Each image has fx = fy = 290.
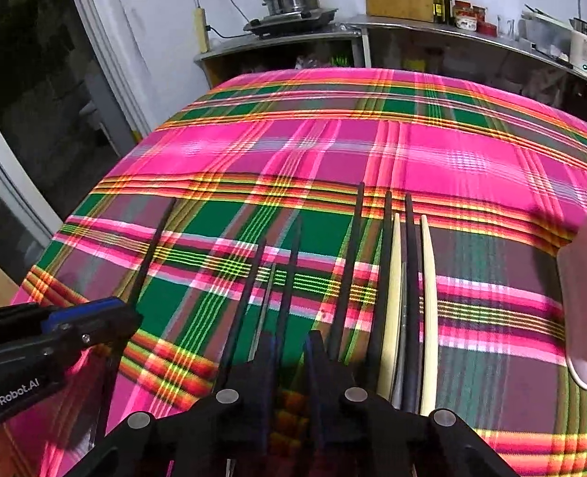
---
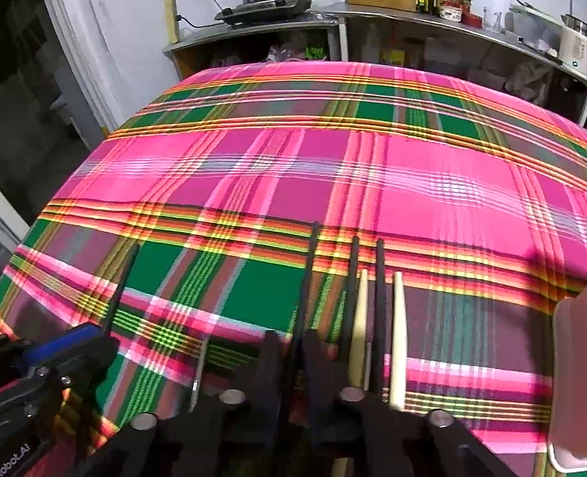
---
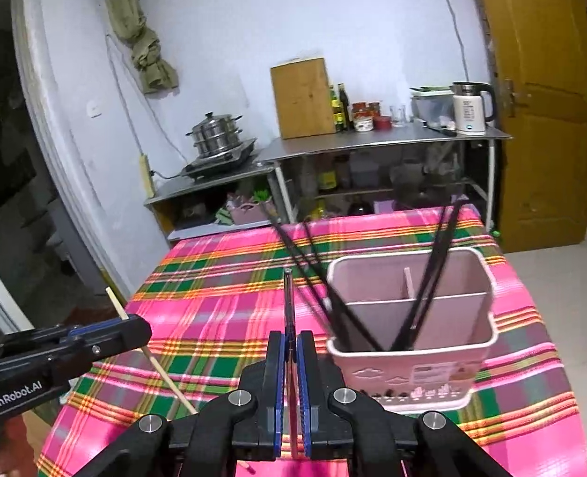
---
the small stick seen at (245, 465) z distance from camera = 230 millimeters
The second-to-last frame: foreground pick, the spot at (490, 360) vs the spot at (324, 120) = The spot at (490, 360)
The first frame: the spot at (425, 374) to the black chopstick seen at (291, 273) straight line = 89 millimeters
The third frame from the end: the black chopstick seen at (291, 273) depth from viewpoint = 161 millimeters
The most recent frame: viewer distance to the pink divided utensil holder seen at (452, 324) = 235 millimeters
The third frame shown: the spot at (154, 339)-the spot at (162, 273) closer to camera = The spot at (154, 339)
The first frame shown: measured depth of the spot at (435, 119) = 254 millimeters
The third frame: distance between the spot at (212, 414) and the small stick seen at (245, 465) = 251 millimeters
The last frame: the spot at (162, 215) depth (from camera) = 1518 millimeters
